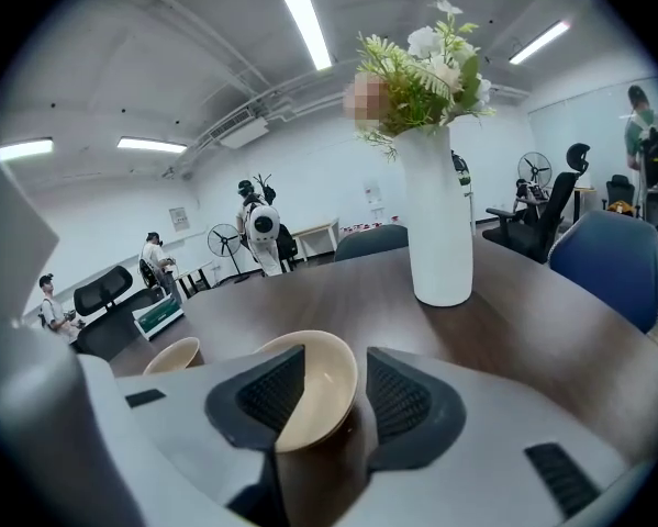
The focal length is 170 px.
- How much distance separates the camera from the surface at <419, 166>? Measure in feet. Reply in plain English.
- The surface at <419, 166> is at a depth of 0.5 feet.
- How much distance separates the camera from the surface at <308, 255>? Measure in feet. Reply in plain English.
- The surface at <308, 255> is at a depth of 11.6 feet.
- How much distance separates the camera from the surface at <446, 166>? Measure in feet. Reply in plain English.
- The surface at <446, 166> is at a depth of 0.5 feet.
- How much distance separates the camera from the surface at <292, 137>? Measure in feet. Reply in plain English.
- The surface at <292, 137> is at a depth of 9.0 feet.
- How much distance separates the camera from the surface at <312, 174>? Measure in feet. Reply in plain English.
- The surface at <312, 174> is at a depth of 9.5 feet.
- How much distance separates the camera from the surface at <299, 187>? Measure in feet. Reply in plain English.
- The surface at <299, 187> is at a depth of 10.0 feet.
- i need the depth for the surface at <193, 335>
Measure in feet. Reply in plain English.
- The camera's distance to the surface at <193, 335> comes out to 1.1 feet.
